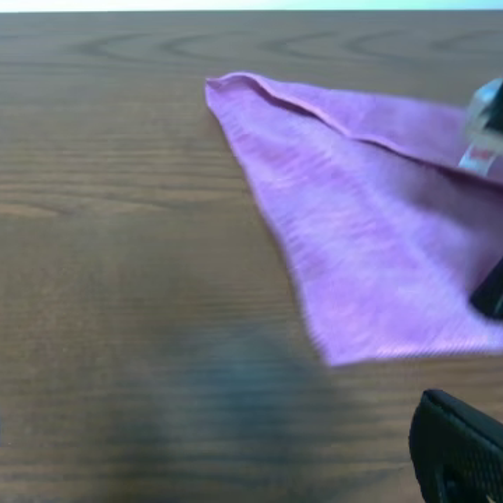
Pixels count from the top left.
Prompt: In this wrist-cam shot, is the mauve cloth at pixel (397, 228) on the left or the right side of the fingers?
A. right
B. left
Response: A. right

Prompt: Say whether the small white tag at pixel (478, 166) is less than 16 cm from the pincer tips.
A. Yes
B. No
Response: B. No

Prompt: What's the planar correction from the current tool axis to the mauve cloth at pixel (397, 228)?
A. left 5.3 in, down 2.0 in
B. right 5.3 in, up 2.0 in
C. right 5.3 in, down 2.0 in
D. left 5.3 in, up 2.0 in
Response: C. right 5.3 in, down 2.0 in

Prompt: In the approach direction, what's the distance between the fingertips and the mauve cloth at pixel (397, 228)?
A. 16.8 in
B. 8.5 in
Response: B. 8.5 in

